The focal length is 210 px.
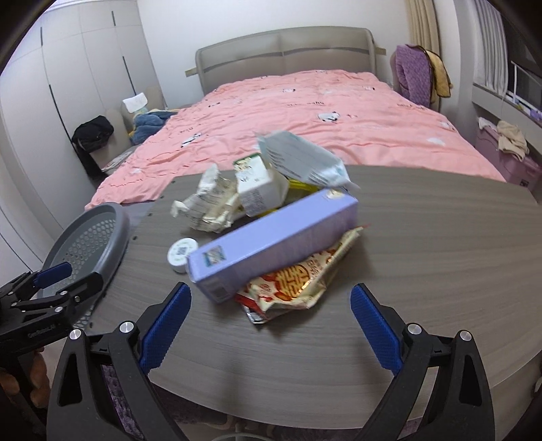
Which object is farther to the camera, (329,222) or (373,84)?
(373,84)

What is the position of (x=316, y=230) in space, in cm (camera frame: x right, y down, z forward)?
(3.6, 0.3, 16.6)

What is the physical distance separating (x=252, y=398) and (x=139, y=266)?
0.198 metres

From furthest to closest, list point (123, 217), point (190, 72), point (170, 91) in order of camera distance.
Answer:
point (170, 91) → point (190, 72) → point (123, 217)

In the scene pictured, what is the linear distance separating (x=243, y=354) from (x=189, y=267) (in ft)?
0.263

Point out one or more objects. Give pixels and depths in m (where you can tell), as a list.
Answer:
- lilac box (271, 244): 0.153 m
- table (423, 254): 0.165 m
- basket (88, 244)

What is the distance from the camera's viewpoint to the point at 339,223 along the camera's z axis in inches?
6.83

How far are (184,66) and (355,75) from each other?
194.7 cm

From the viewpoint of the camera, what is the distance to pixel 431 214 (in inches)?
7.70

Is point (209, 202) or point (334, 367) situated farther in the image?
point (209, 202)

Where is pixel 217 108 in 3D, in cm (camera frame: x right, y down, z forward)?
(-34.3, -75.5, 113.1)

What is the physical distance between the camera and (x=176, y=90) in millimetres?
2046

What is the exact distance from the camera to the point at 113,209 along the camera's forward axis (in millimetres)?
295

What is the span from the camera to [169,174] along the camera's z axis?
0.614m

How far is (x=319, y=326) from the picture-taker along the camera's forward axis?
0.145 meters

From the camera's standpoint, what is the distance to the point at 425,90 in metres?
0.876

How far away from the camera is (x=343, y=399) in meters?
0.101

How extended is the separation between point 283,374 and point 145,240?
9.41 inches
